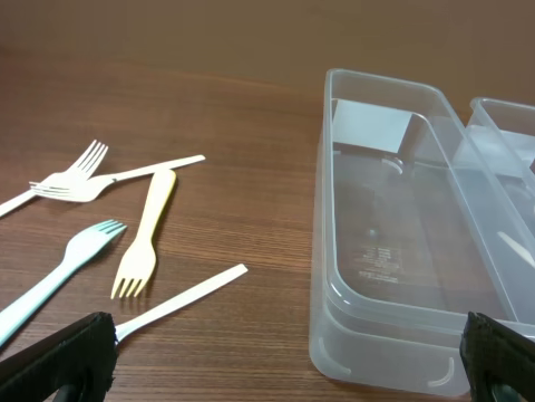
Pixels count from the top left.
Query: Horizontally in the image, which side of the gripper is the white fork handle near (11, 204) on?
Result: Left.
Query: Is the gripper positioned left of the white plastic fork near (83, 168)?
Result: No.
